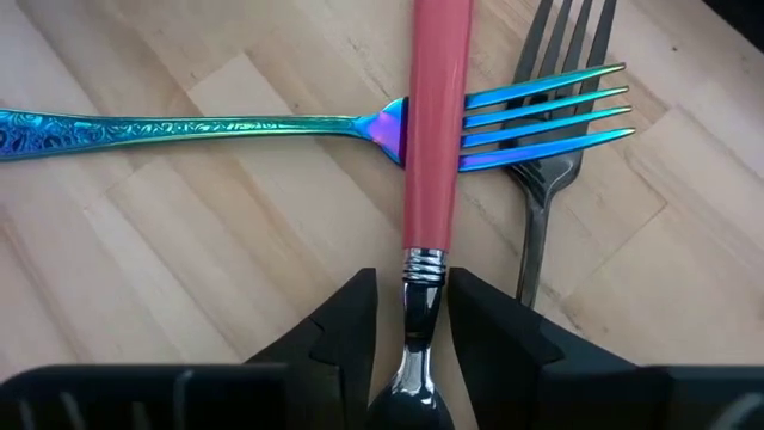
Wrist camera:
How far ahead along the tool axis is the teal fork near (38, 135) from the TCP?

Approximately 0.9 cm.

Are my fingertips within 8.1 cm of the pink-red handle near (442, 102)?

Yep.

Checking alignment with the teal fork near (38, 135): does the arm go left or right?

Left.

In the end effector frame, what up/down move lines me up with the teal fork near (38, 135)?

Up 4.0 cm.

